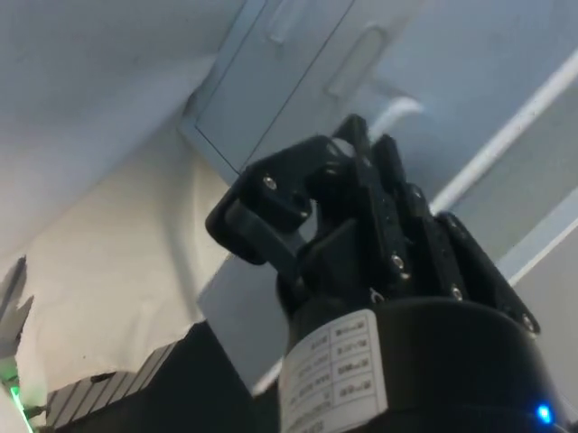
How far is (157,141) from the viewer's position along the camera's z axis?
1.909 feet

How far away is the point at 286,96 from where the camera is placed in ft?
1.666

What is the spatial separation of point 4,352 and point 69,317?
3.78 inches

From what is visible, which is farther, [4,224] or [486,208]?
[4,224]

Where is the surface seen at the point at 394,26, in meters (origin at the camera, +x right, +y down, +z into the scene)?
(0.083, -0.160, 0.442)

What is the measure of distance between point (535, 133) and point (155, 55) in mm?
322

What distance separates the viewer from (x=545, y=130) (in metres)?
0.386

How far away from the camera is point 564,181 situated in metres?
0.382

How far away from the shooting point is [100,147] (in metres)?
0.514

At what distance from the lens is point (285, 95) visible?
19.99 inches

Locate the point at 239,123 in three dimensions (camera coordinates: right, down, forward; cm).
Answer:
(-5.0, -10.2, 54.2)

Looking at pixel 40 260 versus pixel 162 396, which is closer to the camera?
pixel 40 260

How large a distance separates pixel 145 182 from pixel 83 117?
145mm

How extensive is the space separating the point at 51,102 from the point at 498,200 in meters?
0.363

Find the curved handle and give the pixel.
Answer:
(397, 110)

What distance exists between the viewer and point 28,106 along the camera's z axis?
444 millimetres

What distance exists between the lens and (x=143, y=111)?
0.517 metres
